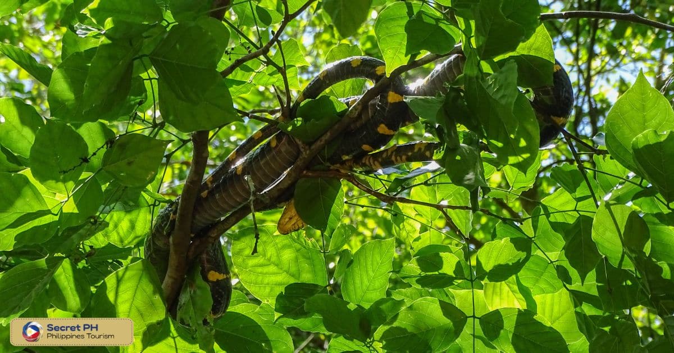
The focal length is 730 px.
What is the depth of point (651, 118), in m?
0.645
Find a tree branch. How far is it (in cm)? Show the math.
Pixel: (185, 218)
Edge pixels: (168, 306), (203, 131)
Span in pixels = √((203 - 168)² + (306 - 131)²) = 178 px
Physical span ≈ 20.3 cm
Distance = focal length · physical span / span in pixels = 730 · 20.3 / 178 = 83.3 cm
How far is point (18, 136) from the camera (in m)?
0.756
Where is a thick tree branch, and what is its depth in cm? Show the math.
Pixel: (303, 160)
Edge pixels: (190, 257), (459, 46)
Span in pixels = √((459 - 190)² + (257 - 46)²) = 342 px
Physical span ≈ 37.5 cm
Distance = focal length · physical span / span in pixels = 730 · 37.5 / 342 = 80.0 cm
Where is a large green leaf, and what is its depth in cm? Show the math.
Pixel: (275, 262)
Edge pixels: (232, 256), (324, 270)
Span in pixels = √((324 - 232)² + (270 - 256)²) = 93 px
Physical span ≈ 10.6 cm
Distance = focal length · physical span / span in pixels = 730 · 10.6 / 93 = 83.2 cm
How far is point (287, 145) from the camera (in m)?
0.831
